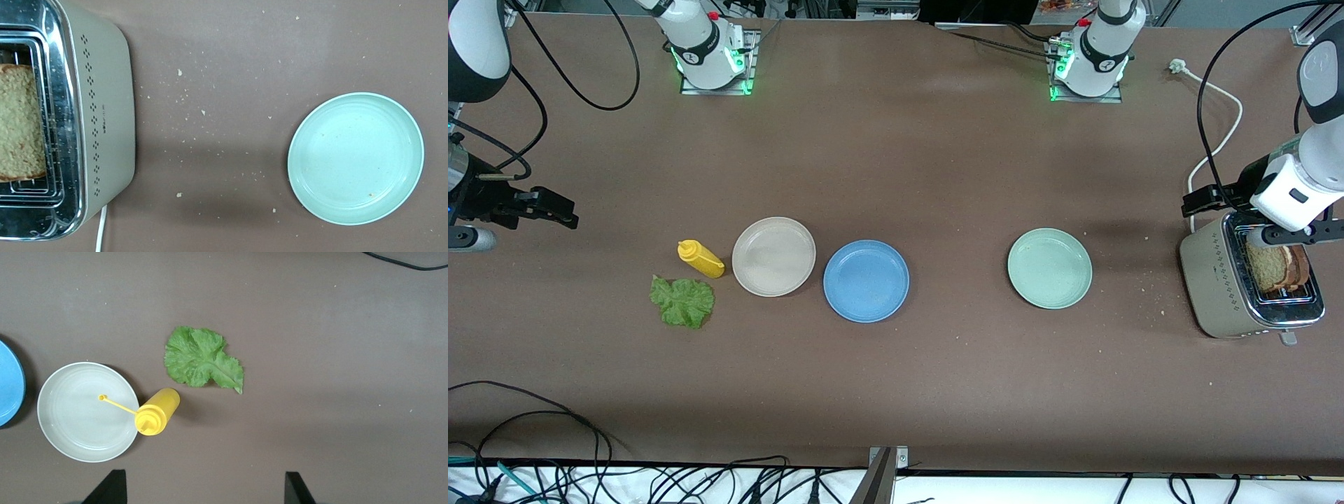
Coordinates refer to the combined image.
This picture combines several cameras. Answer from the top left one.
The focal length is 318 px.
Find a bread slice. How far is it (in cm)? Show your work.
Pixel: (7, 124)
Edge pixels: (9, 64), (9, 181)
Apparent size = 181 - 64 = 117 px
Real size ~ 10.4 cm
Depth = focal length * real size / apparent size = 318 * 10.4 / 117 = 28.3 cm
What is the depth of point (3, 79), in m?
0.27
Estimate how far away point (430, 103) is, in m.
0.46
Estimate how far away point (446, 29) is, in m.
0.44
